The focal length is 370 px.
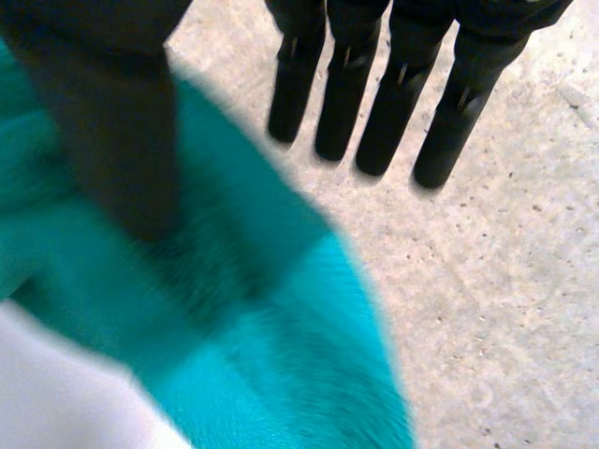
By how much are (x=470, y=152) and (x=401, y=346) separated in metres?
0.30

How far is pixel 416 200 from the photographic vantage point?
543mm

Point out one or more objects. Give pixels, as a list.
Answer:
- green towel (281, 374)

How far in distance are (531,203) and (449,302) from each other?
0.18 metres

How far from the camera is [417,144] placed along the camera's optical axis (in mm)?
543

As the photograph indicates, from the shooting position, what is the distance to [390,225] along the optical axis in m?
0.55

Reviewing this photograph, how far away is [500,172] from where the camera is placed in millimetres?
518

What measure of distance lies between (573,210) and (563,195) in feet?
0.08

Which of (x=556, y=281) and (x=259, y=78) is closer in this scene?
(x=556, y=281)

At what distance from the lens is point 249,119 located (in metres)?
0.60

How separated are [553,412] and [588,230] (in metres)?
0.25

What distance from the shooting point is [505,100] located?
51.8 cm

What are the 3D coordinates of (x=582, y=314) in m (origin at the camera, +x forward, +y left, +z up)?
(0.492, -0.386, -0.126)

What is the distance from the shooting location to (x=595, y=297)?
489 mm

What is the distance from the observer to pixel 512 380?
20.06 inches

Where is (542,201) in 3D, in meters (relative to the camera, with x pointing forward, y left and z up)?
(0.506, -0.341, 0.028)
